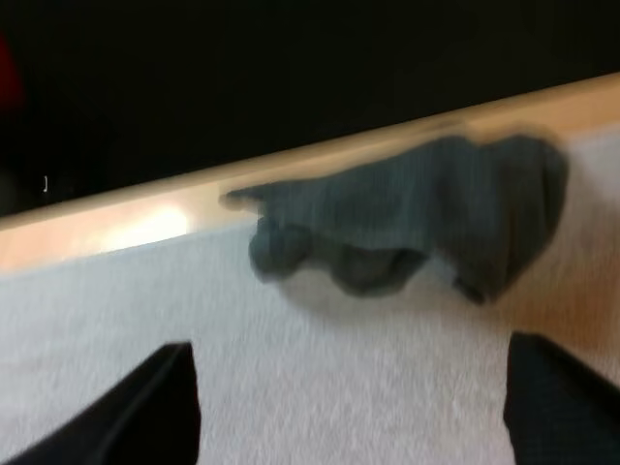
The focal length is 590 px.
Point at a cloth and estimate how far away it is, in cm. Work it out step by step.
Location: (479, 207)
Endpoints: (259, 222), (558, 218)
Apparent size = sqrt((558 - 259)^2 + (222 - 218)^2) = 299 px
Physical size ≈ 20.4 cm
Distance = focal length * physical size / apparent size = 590 * 20.4 / 299 = 40.3 cm
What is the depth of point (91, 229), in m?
0.53
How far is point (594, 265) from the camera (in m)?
0.39
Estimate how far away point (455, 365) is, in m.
0.39
